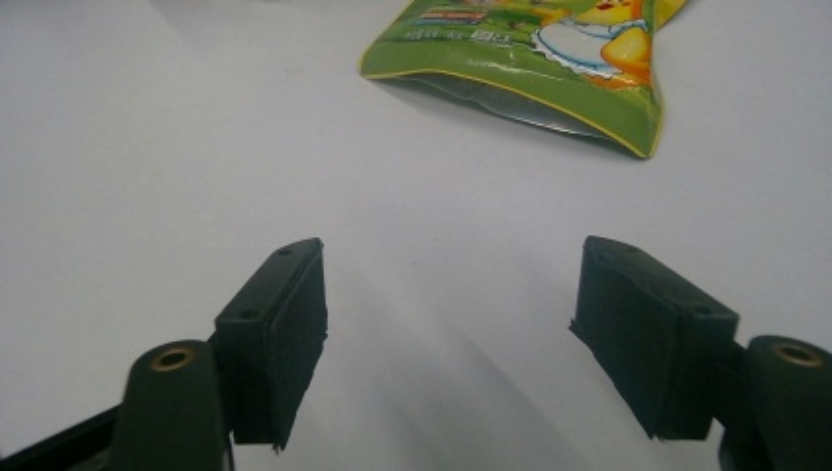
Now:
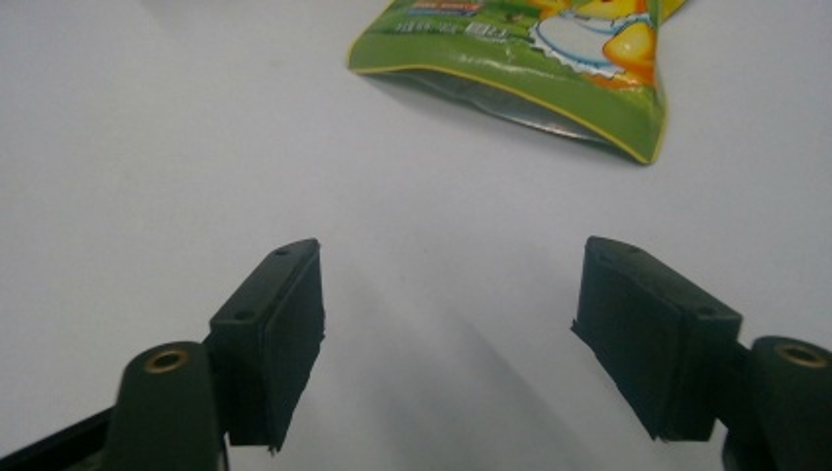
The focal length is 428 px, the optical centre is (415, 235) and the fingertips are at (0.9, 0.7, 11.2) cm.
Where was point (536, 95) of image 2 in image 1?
[538, 95]
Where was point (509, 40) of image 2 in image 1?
[512, 45]
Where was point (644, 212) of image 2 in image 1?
[643, 204]
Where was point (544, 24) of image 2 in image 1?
[545, 30]
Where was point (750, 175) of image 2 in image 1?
[745, 168]
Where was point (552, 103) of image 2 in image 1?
[553, 102]
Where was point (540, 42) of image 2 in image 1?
[541, 46]
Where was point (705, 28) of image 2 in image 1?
[699, 33]
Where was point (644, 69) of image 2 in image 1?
[641, 70]
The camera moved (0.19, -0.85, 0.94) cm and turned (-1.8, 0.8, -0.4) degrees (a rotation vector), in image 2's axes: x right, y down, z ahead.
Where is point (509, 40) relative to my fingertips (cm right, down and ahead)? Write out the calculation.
Same point in image 1: (512, 45)
Lens distortion: small
Without the rotation = (512, 45) rotated by (1.8, -0.8, 0.4) degrees = (508, 30)
Parallax in y = 30 − 40 = -10 px
Pixels from centre = 30 − 235 = -205 px
Depth = (focal length × move down − pixels from centre × move ahead) ÷ parallax = (428 × (-0.85) − (-205) × 0.94) ÷ (-10) = (-363.8 − (-192.7)) ÷ (-10) = -171.1 ÷ (-10) = 17.1 cm
Right of the camera = (x − centre x) × depth ÷ focal length = (509 − 415) × 17.1 ÷ 428 = 3.8 cm
Down from the camera = (y − centre y) × depth ÷ focal length = (40 − 235) × 17.1 ÷ 428 = -7.8 cm
From the fingertips = (right, down, depth) − fingertips = (3.8, -7.8, 17.1) − (0.9, 0.7, 11.2) = (2.9, -8.5, 5.9) cm
Is that point where the fingertips would close? no
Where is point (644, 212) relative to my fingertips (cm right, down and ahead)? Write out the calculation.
Same point in image 1: (643, 204)
Lens distortion: small
Without the rotation = (643, 204) rotated by (1.8, -0.8, 0.4) degrees = (636, 192)
Parallax in y = 192 − 212 = -20 px
Pixels from centre = 192 − 235 = -43 px
Depth = (focal length × move down − pixels from centre × move ahead) ÷ parallax = (428 × (-0.85) − (-43) × 0.94) ÷ (-20) = (-363.8 − (-40.42)) ÷ (-20) = -323.38 ÷ (-20) = 16.2 cm
Right of the camera = (x − centre x) × depth ÷ focal length = (644 − 415) × 16.2 ÷ 428 = 8.7 cm
Down from the camera = (y − centre y) × depth ÷ focal length = (212 − 235) × 16.2 ÷ 428 = -0.9 cm
From the fingertips = (right, down, depth) − fingertips = (8.7, -0.9, 16.2) − (0.9, 0.7, 11.2) = (7.8, -1.6, 5.0) cm
Is that point where the fingertips would close? no
